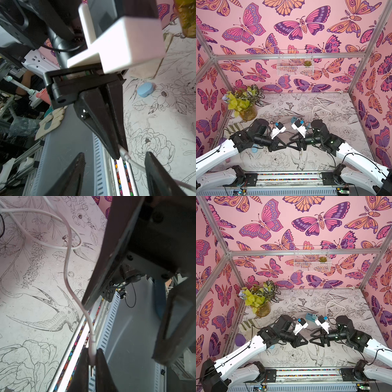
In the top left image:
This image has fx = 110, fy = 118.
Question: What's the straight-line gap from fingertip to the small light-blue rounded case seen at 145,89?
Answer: 32.9 cm

